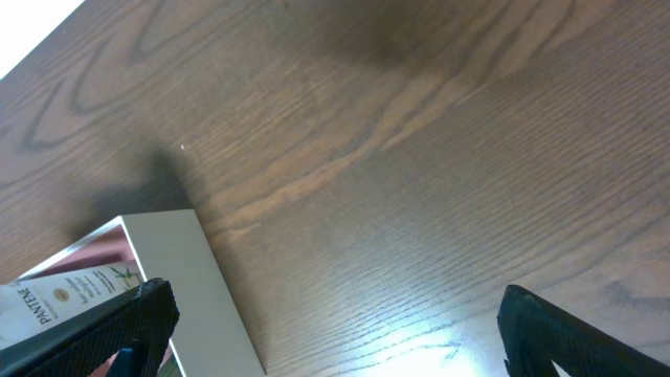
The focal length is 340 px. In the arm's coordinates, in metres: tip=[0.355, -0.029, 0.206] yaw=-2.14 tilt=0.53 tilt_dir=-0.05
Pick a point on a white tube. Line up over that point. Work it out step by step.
White tube: at (45, 300)
Going straight down, the gripper lands at: (401, 233)
Gap right in the image ≈ -0.231 m
Gap up in the image ≈ -0.042 m
Image right, in the arm's axes = (cos(yaw), sin(yaw)) = (cos(-2.14), sin(-2.14)) = (-0.539, -0.842)
Image up, in the arm's axes = (-sin(yaw), cos(yaw)) = (0.842, -0.539)
Move = gap right * image right + gap up * image up = -0.231 * (-0.539, -0.842) + (-0.042) * (0.842, -0.539) = (0.089, 0.217) m
Target = tip + move = (0.355, -0.029) + (0.089, 0.217) = (0.444, 0.188) m
Distance to move = sqrt(0.089^2 + 0.217^2) = 0.235 m
Already lined up (within 0.02 m)? 0.235 >= 0.02, so no
